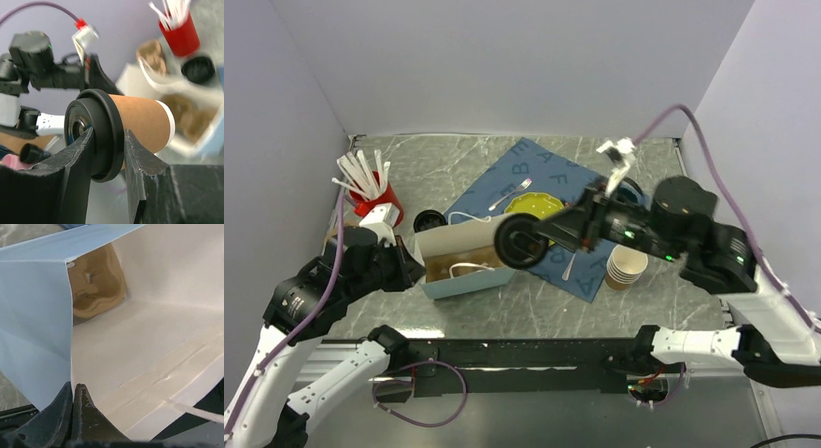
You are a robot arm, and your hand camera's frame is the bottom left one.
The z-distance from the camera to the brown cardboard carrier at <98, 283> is 366 mm.
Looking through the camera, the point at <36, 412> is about 384 mm away.
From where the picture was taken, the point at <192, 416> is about 531 mm away.
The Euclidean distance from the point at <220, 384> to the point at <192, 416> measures 93 mm.
